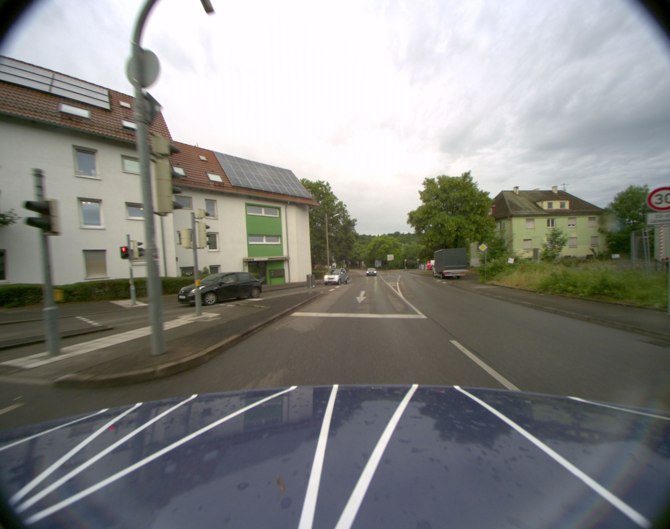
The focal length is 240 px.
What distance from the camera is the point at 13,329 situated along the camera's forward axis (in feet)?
25.2

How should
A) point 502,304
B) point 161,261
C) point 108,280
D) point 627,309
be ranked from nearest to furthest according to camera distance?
point 627,309, point 502,304, point 108,280, point 161,261

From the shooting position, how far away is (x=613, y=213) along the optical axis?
112ft

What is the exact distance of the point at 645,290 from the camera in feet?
23.8

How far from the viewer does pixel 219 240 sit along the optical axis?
19.9 metres

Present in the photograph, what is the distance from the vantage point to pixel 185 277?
1816 centimetres

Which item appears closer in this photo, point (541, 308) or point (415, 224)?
point (541, 308)

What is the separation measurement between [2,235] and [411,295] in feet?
64.4

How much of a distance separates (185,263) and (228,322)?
1412 centimetres

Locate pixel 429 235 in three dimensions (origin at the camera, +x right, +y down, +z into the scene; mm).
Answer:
(12045, -4012, 30333)

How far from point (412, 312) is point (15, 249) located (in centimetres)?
1804

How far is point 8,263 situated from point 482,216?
38.7 meters

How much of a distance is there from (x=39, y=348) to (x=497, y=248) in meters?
23.8

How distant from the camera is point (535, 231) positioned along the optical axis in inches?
1305

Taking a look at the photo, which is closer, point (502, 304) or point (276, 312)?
point (276, 312)

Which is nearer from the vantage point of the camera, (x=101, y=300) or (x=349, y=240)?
(x=101, y=300)

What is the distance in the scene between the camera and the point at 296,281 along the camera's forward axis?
82.3 ft

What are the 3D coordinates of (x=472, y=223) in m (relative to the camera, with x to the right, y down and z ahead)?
(16.74, -5.31, 28.86)

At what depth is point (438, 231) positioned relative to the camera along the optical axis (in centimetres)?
3086

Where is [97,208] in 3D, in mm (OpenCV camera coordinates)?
(-14927, -3660, 14681)

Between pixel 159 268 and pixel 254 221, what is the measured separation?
29.8 ft

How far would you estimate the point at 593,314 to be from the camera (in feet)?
22.1

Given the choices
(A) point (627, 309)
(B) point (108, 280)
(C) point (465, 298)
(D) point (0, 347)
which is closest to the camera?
(D) point (0, 347)
